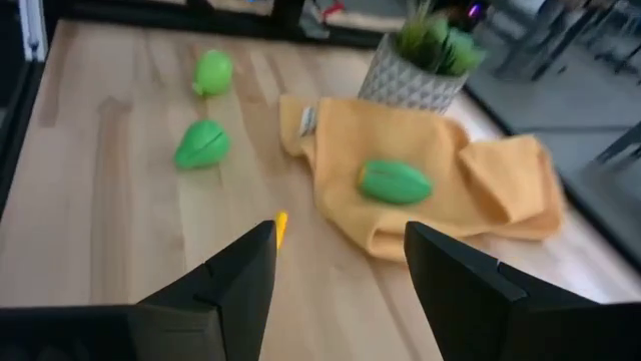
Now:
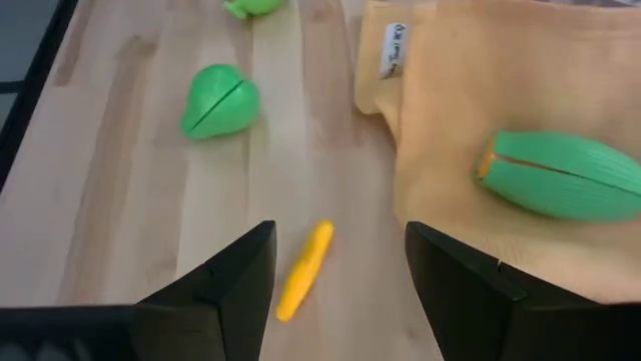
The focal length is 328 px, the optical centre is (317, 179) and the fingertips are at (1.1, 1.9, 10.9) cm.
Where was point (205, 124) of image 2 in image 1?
[195, 157]
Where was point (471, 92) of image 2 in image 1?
[350, 143]
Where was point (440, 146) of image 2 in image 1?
[338, 170]
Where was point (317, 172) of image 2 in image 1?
[268, 188]
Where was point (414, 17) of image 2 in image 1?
[320, 105]
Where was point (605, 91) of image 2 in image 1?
[404, 143]
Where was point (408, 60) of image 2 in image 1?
[318, 126]
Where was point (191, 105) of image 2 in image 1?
[185, 145]
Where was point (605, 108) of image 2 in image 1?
[405, 150]
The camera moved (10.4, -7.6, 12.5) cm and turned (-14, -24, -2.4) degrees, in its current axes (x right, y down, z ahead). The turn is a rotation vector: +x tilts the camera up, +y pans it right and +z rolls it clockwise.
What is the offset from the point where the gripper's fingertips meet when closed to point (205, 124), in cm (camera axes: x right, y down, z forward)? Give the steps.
Match in image 1: (195, 157)
Lens distortion: small
Without the rotation = (195, 157) rotated by (14, 24, 2.4) degrees = (339, 74)
Parallax in x = 339 − 205 = 134 px
Pixels from centre = 339 − 317 = 22 px
Depth = (focal length × move right − pixels from centre × move ahead) / parallax = (328 × 10.4 − 22 × 12.5) / 134 = (3411.2 − 275) / 134 = 3136.2 / 134 = 23.4 cm
Right of the camera = (x − centre x) × depth / focal length = (205 − 317) × 23.4 / 328 = -8.0 cm
Down from the camera = (y − centre y) × depth / focal length = (124 − 179) × 23.4 / 328 = -3.9 cm
Offset = (right, down, depth) − fingertips = (-8.0, -3.9, 23.4) − (1.1, 1.9, 10.9) = (-9.1, -5.8, 12.5) cm
Between the fingers? no
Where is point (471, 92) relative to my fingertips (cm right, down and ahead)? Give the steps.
Match in image 1: (350, 143)
Lens distortion: small
Without the rotation = (350, 143) rotated by (14, 24, 2.4) degrees = (517, 49)
Parallax in x = 517 − 471 = 46 px
Pixels from centre = 517 − 317 = 200 px
Depth = (focal length × move right − pixels from centre × move ahead) / parallax = (328 × 10.4 − 200 × 12.5) / 46 = (3411.2 − 2500) / 46 = 911.2 / 46 = 19.8 cm
Right of the camera = (x − centre x) × depth / focal length = (471 − 317) × 19.8 / 328 = 9.3 cm
Down from the camera = (y − centre y) × depth / focal length = (92 − 179) × 19.8 / 328 = -5.3 cm
Offset = (right, down, depth) − fingertips = (9.3, -5.3, 19.8) − (1.1, 1.9, 10.9) = (8.2, -7.2, 8.9) cm
Between the fingers? no
